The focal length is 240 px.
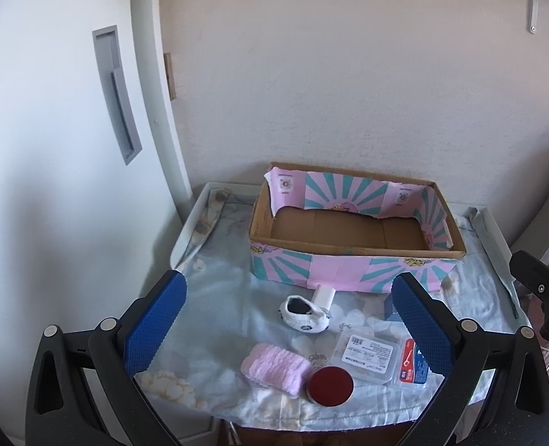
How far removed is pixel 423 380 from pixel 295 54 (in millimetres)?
572

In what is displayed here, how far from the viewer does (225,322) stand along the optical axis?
1.227 ft

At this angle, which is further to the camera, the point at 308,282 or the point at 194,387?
the point at 308,282

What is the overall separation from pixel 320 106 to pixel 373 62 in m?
0.131

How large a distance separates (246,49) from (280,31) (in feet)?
0.218

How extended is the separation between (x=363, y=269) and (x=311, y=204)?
0.209 m

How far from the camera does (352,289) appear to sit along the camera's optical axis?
404 millimetres

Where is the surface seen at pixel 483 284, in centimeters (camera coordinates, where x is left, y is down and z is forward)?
(-46.6, 14.1, 38.4)

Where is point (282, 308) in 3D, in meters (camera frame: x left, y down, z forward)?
(-0.011, 0.131, 0.359)

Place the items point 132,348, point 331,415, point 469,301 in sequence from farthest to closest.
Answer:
point 469,301, point 331,415, point 132,348

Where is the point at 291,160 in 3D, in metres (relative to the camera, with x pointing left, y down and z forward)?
(-0.034, -0.129, 0.488)

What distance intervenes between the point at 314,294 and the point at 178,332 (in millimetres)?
239

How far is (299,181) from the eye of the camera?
49.8 centimetres

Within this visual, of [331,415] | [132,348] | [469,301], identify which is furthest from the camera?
[469,301]

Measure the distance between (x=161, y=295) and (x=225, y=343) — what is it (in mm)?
309

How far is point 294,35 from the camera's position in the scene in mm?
314

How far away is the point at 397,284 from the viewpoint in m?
0.101

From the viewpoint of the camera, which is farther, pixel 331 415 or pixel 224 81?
pixel 224 81

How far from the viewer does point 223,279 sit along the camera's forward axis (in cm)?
41.9

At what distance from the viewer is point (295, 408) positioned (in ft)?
0.897

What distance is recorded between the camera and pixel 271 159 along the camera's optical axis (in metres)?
0.493

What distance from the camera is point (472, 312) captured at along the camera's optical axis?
1.128 feet

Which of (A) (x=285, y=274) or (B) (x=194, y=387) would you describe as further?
(A) (x=285, y=274)
